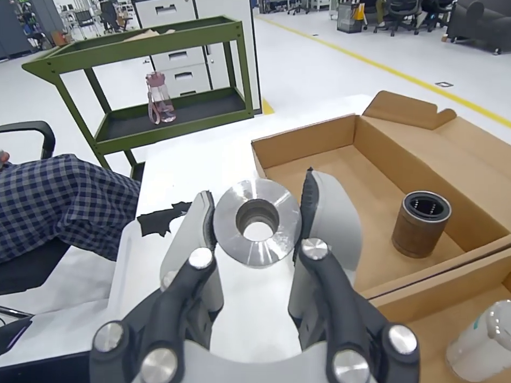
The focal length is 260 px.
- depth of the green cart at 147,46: 80 cm
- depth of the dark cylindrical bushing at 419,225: 28 cm
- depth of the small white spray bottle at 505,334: 16 cm
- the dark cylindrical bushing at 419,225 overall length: 8 cm
